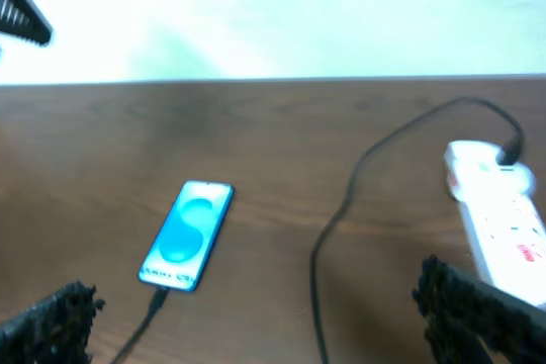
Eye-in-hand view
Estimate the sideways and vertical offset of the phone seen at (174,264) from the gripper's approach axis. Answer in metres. Go 0.080 metres to the left and 0.177 metres down.
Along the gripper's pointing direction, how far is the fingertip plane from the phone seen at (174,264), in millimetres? 236 millimetres ahead.
